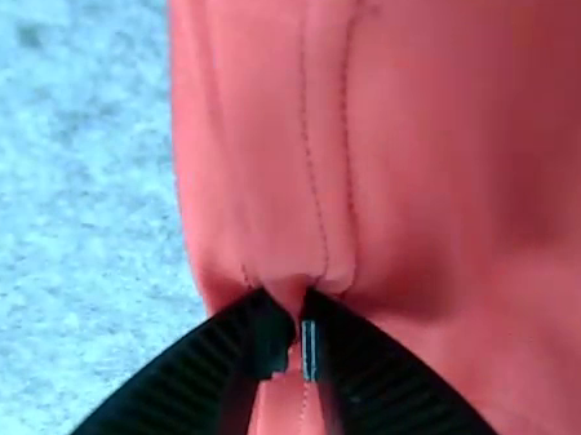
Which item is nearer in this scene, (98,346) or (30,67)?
(30,67)

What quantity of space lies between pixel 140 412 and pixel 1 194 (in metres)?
0.047

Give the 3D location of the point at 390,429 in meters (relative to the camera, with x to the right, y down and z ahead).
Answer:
(0.015, 0.032, 0.089)

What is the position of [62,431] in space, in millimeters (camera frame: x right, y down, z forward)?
(-59, 56, 157)

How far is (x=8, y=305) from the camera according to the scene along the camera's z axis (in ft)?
0.411

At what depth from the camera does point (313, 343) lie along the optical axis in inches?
4.66

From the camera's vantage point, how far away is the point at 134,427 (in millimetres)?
91

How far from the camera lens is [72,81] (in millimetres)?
94

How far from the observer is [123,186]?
108 millimetres

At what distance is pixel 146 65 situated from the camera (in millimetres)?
93

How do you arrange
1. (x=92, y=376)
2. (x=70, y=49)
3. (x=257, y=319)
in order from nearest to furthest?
1. (x=70, y=49)
2. (x=257, y=319)
3. (x=92, y=376)

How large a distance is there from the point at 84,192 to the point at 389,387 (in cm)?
6.4

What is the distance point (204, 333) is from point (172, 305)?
19 mm

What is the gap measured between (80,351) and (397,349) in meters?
0.073

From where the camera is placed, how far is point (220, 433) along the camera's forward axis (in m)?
0.093

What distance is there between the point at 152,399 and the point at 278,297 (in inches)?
1.35

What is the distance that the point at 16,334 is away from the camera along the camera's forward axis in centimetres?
13.2

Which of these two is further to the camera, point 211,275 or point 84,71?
point 211,275

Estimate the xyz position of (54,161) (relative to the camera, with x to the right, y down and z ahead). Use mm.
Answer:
(-41, -10, 104)

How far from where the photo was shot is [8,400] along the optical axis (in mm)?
148

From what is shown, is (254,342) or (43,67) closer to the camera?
(43,67)

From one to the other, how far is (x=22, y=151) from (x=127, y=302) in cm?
3.9

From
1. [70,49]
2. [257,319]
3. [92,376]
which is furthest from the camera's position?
[92,376]
